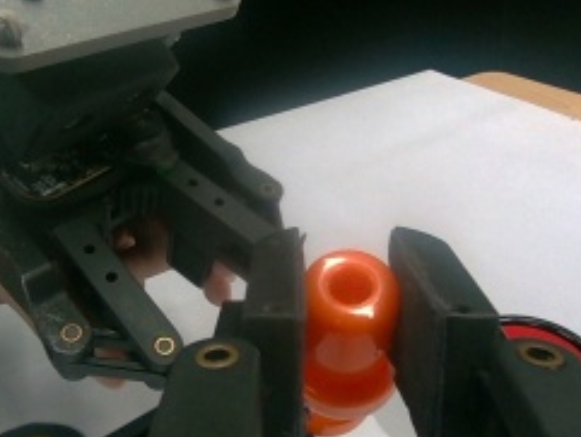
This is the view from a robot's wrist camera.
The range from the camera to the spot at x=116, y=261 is 0.136 meters.
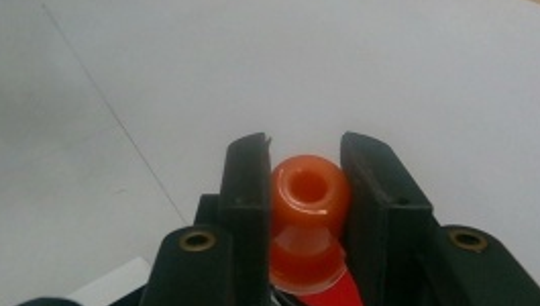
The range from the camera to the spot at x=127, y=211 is 0.206 meters.
